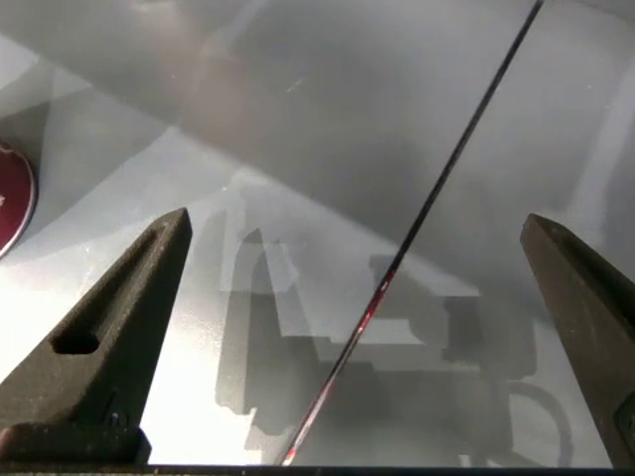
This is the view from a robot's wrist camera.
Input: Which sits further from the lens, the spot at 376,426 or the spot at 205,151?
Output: The spot at 205,151.
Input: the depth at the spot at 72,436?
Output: 6.2 cm.
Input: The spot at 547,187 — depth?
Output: 20.2 cm.
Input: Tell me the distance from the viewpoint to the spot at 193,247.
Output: 18.6 cm.
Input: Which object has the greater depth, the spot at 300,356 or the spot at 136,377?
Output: The spot at 300,356.
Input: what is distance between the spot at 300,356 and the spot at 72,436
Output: 11.3 cm.
